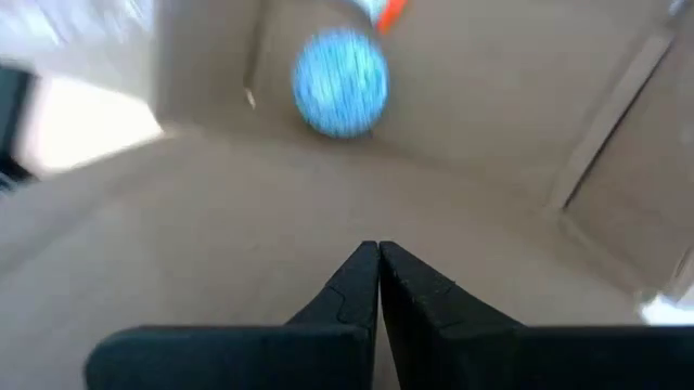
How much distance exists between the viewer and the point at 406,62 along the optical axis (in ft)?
0.808

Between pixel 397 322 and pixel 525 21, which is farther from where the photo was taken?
pixel 525 21

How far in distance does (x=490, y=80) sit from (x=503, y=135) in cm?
4.0

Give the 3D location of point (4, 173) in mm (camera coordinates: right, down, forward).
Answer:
(-324, -23, 327)

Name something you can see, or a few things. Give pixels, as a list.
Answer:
- blue ball [341, 83]

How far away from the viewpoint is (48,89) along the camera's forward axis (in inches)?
12.16

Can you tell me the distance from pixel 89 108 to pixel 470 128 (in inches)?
12.73

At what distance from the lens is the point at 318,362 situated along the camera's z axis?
0.035 meters

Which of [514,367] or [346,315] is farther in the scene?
[346,315]

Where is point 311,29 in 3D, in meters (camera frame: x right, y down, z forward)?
(-0.027, -0.120, 0.248)

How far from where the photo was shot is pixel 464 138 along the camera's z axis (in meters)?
0.254

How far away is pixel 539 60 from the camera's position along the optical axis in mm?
231

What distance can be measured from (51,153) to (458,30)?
0.377 meters

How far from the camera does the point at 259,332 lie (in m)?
0.035

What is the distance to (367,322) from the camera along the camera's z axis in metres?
0.059

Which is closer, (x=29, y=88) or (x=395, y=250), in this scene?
(x=395, y=250)

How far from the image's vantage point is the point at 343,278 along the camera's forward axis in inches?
3.06

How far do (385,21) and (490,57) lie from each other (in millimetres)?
76
